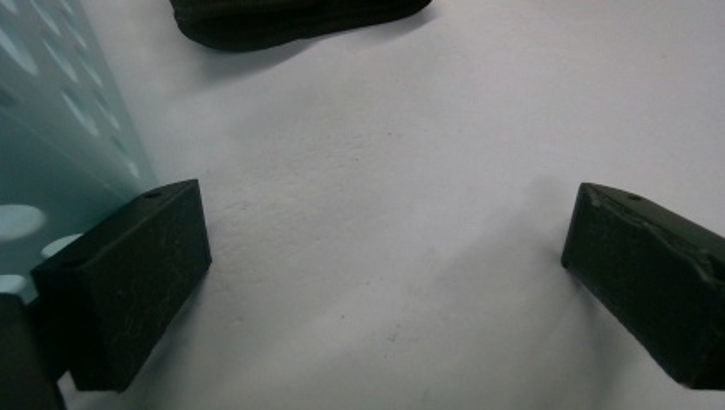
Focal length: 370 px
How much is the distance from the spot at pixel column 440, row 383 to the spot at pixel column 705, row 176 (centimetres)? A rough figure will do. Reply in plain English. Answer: Measured in 3D, the distance from the spot at pixel column 440, row 383 to the spot at pixel column 705, row 176 is 10 cm.
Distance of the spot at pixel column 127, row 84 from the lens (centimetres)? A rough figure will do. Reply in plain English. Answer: The spot at pixel column 127, row 84 has a depth from the camera of 12 cm.
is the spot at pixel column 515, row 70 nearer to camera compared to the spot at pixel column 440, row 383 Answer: No
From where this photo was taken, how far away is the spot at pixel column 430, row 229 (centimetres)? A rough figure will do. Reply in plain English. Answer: In camera coordinates, the spot at pixel column 430, row 229 has a depth of 10 cm.
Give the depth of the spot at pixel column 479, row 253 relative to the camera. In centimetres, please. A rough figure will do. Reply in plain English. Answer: Along the camera's viewing axis, the spot at pixel column 479, row 253 is 10 cm out.
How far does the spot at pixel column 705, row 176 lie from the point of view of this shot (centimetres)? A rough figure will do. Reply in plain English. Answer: The spot at pixel column 705, row 176 appears at a camera distance of 11 cm.
